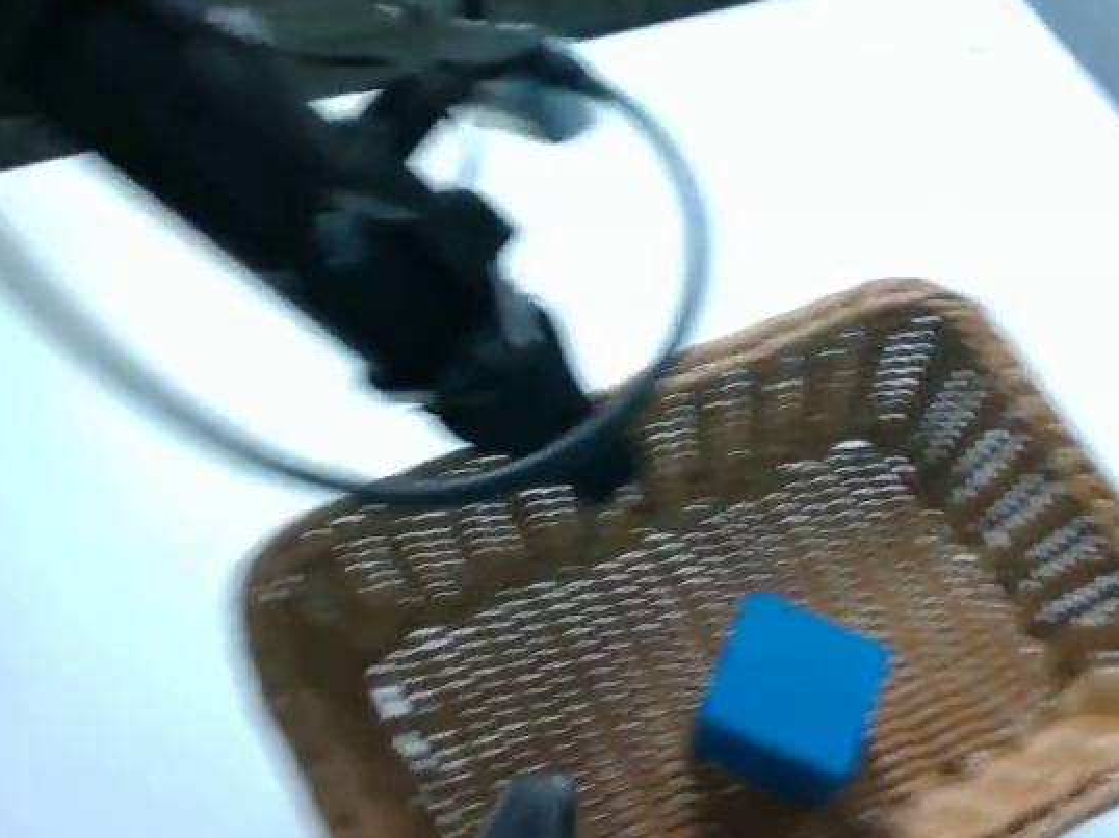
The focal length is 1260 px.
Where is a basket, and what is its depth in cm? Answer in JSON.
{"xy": [857, 456], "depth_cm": 59.8}
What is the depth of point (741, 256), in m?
0.692
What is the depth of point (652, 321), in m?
0.665
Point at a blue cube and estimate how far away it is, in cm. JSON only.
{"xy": [797, 681], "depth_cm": 47.0}
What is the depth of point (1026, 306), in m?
0.685
